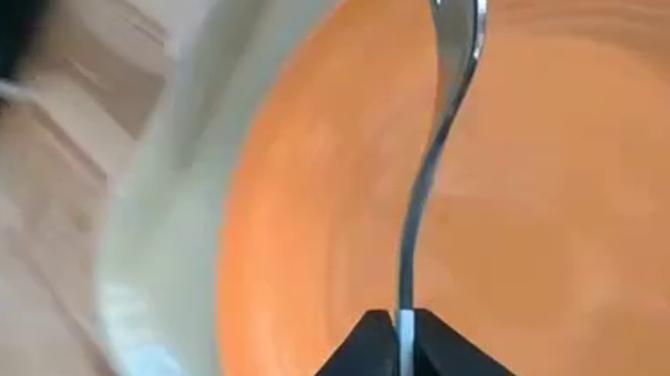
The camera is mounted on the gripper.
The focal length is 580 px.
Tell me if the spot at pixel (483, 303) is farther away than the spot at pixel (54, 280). no
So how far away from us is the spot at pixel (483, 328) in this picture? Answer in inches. 8.2in
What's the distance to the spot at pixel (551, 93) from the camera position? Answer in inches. 8.2in
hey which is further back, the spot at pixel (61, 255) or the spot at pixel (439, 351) the spot at pixel (61, 255)
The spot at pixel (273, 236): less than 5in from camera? no
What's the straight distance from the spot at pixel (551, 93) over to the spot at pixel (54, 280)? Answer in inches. 13.3in
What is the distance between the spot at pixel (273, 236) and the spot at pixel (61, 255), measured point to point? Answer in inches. 8.3in
